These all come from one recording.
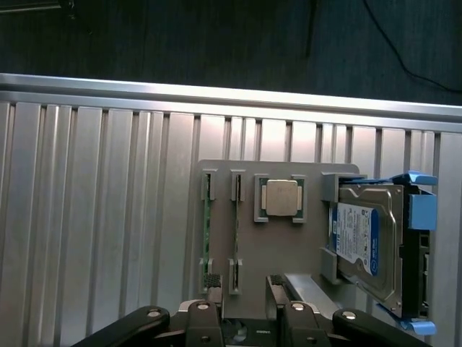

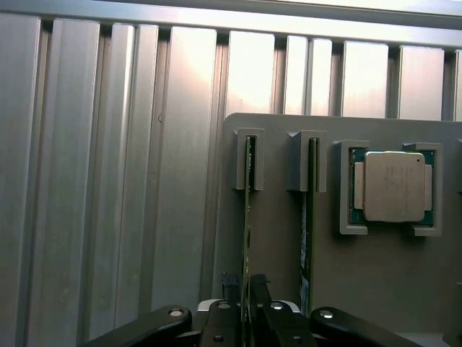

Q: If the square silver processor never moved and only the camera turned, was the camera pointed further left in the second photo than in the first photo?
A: Yes.
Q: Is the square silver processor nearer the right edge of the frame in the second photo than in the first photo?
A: Yes.
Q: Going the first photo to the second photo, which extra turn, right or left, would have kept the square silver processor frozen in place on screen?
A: Right.
